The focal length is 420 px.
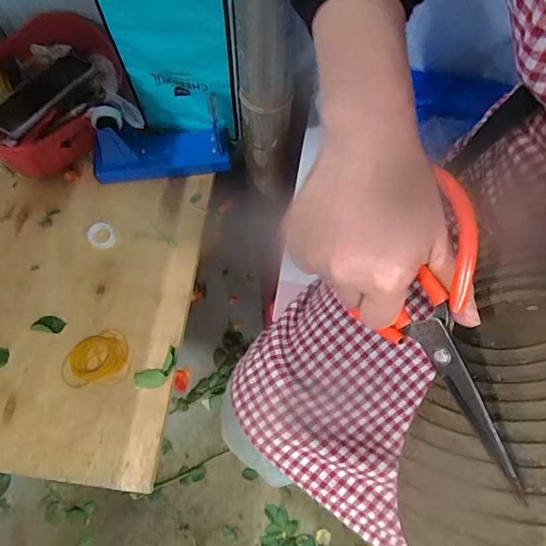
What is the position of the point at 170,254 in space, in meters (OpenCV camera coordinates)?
(-0.151, -0.027, 0.617)

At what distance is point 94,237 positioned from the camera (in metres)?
0.62

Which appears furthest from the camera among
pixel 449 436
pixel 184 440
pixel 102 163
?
pixel 184 440

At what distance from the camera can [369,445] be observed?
37.5 centimetres

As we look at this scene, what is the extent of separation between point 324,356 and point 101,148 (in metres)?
0.46

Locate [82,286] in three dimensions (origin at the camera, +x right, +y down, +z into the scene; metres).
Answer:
(-0.273, 0.019, 0.604)

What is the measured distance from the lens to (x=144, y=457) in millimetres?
533

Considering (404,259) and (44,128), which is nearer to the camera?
(404,259)

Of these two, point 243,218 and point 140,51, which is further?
point 243,218

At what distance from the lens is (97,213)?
0.62 metres

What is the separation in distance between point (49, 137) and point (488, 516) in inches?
24.41

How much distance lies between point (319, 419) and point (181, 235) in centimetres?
35.3

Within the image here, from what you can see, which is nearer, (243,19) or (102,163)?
(243,19)

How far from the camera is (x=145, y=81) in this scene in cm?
57.2

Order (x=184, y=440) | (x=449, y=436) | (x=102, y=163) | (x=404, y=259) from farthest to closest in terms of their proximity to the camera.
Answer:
(x=184, y=440) > (x=102, y=163) > (x=449, y=436) > (x=404, y=259)

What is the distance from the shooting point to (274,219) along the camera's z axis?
35.79 inches

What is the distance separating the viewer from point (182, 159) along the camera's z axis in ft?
2.10

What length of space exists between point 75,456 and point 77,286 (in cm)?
22.6

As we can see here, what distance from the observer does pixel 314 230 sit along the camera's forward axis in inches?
8.98

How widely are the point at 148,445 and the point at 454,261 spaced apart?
1.521 ft

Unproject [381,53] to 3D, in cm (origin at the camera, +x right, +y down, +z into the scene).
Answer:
(5.6, -11.4, 22.0)

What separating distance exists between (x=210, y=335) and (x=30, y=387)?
399 millimetres

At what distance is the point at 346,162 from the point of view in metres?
0.22
